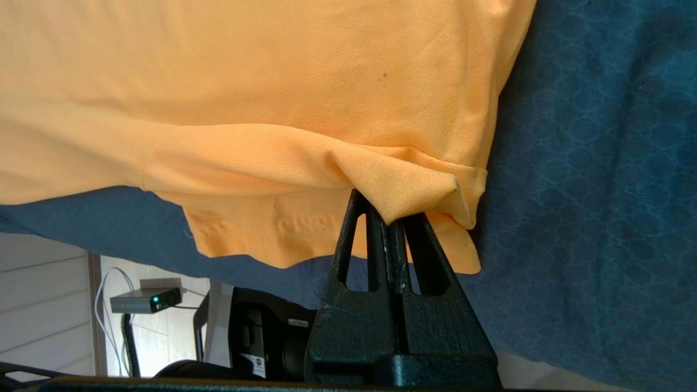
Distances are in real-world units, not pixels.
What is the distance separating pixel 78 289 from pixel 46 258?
0.547 ft

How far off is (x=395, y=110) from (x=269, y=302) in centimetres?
58.6

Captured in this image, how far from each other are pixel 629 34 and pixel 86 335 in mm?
1735

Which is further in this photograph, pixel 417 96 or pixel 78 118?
pixel 78 118

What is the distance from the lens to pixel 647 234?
0.112 metres

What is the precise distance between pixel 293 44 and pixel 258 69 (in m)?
0.023

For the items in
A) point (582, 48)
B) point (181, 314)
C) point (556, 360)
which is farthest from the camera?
point (181, 314)

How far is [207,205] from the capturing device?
19.9 cm

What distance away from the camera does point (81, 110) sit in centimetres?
23.2

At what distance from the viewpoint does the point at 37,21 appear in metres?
0.250

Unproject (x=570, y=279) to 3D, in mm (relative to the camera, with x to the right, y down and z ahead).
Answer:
(80, 31, 128)

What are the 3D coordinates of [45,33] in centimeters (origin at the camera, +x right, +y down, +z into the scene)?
(-21.7, -11.5, 24.9)

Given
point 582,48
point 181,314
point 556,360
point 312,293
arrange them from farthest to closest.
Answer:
point 181,314, point 312,293, point 556,360, point 582,48

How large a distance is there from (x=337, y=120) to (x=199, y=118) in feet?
0.300

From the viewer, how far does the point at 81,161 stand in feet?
0.820

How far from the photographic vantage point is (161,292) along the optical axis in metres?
1.110

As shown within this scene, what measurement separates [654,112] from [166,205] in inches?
10.40

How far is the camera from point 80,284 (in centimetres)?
129.2

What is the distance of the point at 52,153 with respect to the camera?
0.263 metres

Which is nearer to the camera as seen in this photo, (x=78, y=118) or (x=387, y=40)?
(x=387, y=40)

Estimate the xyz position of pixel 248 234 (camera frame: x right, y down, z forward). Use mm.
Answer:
(-58, 22, 201)

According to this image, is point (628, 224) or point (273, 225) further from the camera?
point (273, 225)

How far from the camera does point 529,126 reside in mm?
122
